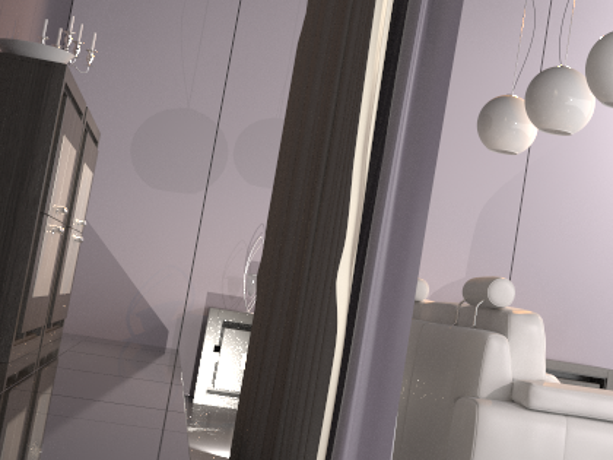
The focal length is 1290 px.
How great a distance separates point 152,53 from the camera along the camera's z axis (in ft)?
26.6

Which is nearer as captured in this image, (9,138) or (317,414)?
(317,414)

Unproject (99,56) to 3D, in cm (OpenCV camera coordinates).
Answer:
(-126, -107, 807)

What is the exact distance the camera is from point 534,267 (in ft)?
27.2

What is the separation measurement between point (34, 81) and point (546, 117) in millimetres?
2111

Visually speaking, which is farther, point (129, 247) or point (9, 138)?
point (129, 247)

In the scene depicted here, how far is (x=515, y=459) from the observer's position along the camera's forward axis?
3.94 meters

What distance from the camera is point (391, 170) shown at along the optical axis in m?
2.38

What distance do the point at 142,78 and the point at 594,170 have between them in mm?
2966

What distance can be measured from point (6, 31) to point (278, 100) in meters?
2.61

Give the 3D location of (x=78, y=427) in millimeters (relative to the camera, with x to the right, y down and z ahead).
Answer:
(-528, 457, 3126)

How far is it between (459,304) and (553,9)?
4214 mm

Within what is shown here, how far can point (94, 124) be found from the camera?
641 cm

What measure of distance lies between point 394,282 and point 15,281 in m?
2.57

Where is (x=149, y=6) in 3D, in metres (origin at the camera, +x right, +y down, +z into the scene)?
(-0.97, -1.39, 8.11)

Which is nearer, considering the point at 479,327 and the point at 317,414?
the point at 317,414

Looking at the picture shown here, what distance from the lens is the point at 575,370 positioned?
310 inches

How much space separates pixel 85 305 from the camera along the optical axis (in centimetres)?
801

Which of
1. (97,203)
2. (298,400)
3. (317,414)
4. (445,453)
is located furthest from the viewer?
(97,203)

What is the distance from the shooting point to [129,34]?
8.10 m

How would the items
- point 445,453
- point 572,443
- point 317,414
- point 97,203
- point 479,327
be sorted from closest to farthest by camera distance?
point 317,414
point 572,443
point 445,453
point 479,327
point 97,203

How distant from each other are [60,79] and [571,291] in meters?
4.53

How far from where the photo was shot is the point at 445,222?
8.25m
